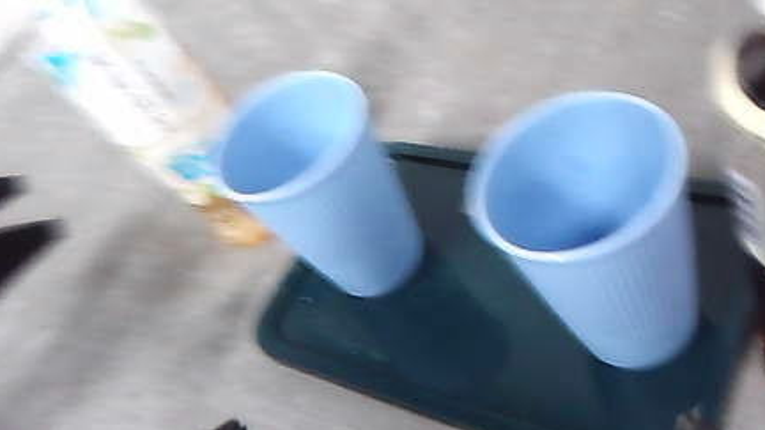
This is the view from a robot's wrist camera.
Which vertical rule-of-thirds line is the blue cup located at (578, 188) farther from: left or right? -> Left.
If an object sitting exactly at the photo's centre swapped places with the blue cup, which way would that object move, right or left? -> Right.
